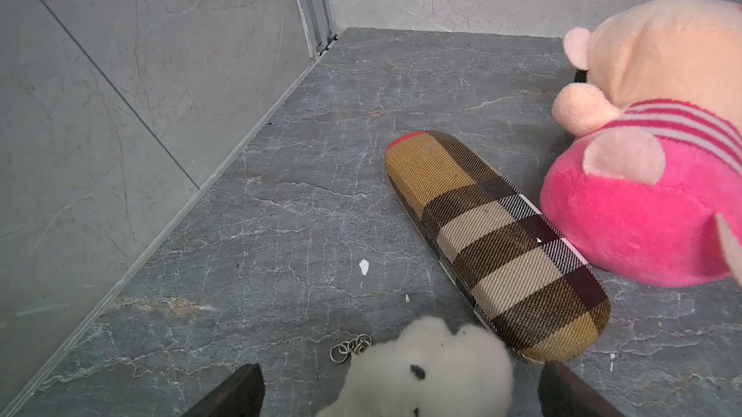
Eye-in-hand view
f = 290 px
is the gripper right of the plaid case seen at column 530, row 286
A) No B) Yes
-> A) No
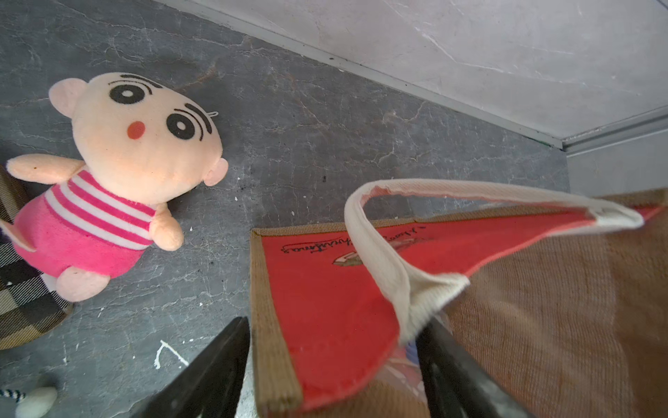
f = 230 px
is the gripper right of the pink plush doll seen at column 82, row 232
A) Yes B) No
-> A) Yes
